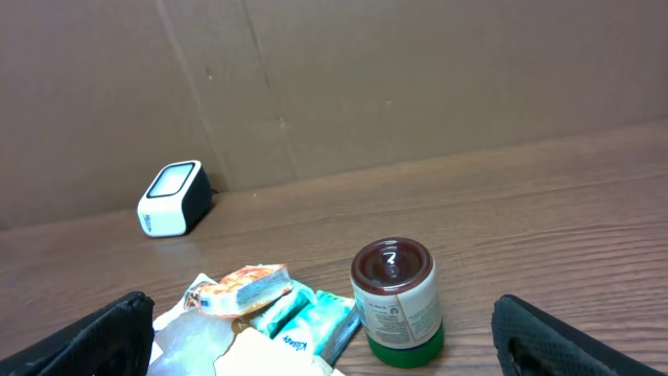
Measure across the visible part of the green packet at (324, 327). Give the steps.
Actual span ≈ 4.8 cm
Edge pixels: (300, 311), (346, 342)
Span in the image = √((346 − 300)² + (342 − 311)²) = 55 px
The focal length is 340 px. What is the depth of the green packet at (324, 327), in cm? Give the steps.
Depth = focal length × actual span ÷ span in the image = 340 × 4.8 ÷ 55 = 29.7 cm
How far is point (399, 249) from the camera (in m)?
0.263
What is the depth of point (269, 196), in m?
0.620
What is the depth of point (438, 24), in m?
0.506
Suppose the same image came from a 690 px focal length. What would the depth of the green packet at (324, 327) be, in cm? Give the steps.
Depth = focal length × actual span ÷ span in the image = 690 × 4.8 ÷ 55 = 60.2 cm
